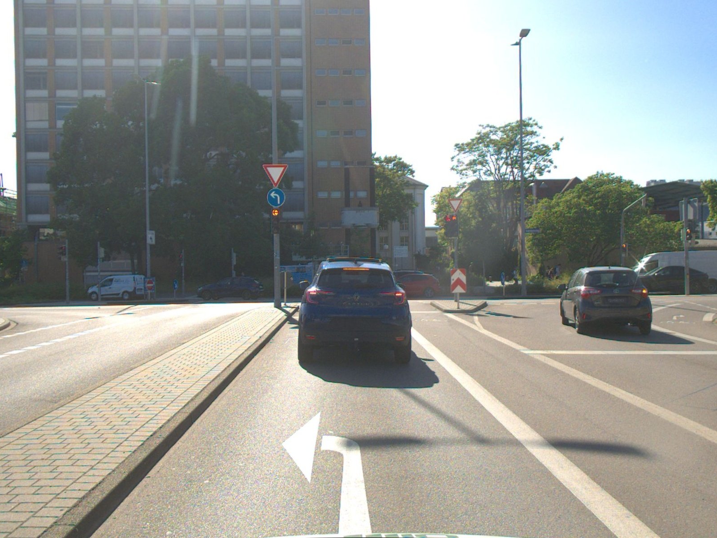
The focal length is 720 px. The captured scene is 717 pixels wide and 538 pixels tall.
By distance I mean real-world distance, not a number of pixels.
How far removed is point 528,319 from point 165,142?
150ft

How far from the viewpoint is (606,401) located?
27.4ft

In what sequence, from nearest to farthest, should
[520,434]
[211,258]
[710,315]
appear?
1. [520,434]
2. [710,315]
3. [211,258]

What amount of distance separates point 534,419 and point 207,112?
58016 mm

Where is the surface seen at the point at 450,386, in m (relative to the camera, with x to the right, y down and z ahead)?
(1.17, 1.43, 9.25)

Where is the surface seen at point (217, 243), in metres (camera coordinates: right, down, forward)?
(-11.85, -2.02, 60.79)

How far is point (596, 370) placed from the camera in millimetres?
10779

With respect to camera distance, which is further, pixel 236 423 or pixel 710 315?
pixel 710 315

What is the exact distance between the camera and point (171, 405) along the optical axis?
24.0 feet

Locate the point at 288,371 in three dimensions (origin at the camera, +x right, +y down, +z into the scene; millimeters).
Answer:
(-1003, 1399, 10387)

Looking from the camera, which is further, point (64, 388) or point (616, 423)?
point (64, 388)

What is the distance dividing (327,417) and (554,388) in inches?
132

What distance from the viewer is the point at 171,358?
10.8 m

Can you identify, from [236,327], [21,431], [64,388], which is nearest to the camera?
[21,431]

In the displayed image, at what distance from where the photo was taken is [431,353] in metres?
12.7

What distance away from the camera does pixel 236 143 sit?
203 ft

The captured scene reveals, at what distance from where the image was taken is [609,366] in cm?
1125

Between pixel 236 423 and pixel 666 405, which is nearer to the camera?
pixel 236 423

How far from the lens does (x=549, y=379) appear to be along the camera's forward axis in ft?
32.6

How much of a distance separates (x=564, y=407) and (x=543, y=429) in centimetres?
118

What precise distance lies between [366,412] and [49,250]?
2994 inches

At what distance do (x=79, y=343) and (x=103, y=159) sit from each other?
48.4 m

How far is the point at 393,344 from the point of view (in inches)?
426
